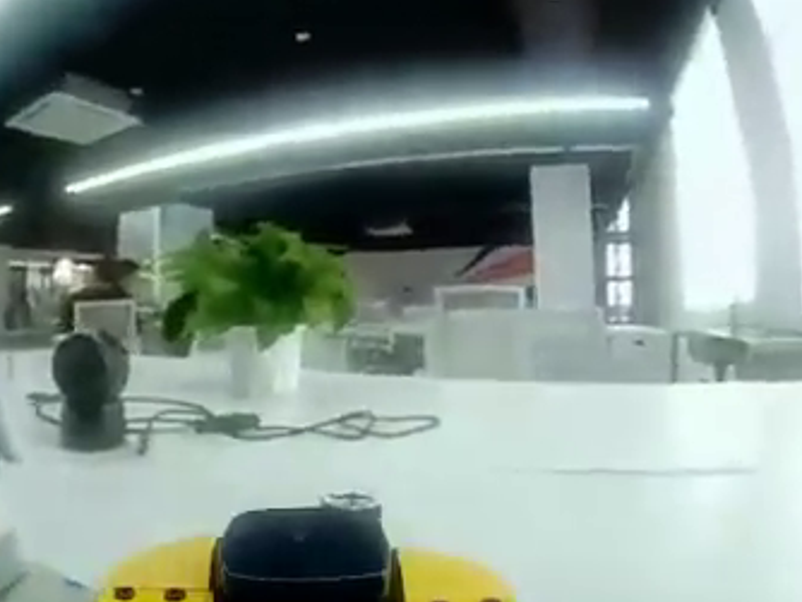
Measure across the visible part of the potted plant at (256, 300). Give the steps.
Real size ≈ 26.3 cm
Opposite edges: (188, 248), (300, 334)
Apparent size = √((300 − 188)² + (334 − 248)²) = 141 px
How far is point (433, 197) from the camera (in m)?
4.93
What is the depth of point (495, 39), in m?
2.73
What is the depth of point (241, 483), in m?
0.45
